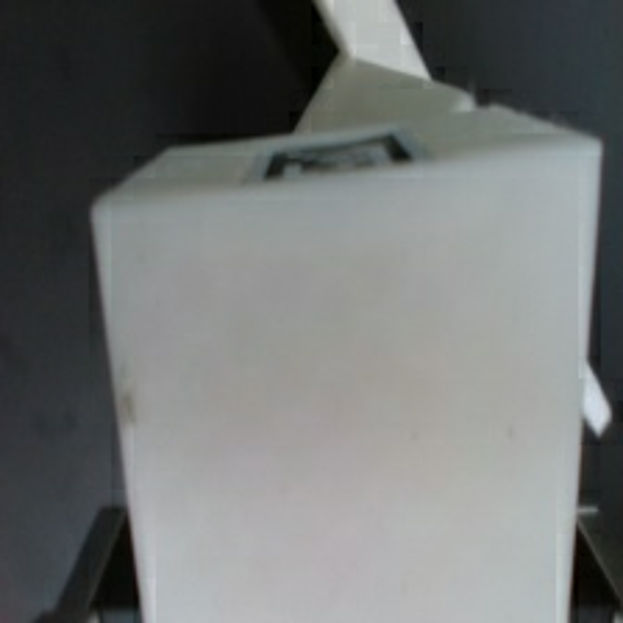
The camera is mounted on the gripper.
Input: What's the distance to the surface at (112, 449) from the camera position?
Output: 23.2 centimetres
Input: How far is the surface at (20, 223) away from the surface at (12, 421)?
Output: 5.9 centimetres
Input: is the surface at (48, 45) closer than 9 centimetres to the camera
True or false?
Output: False
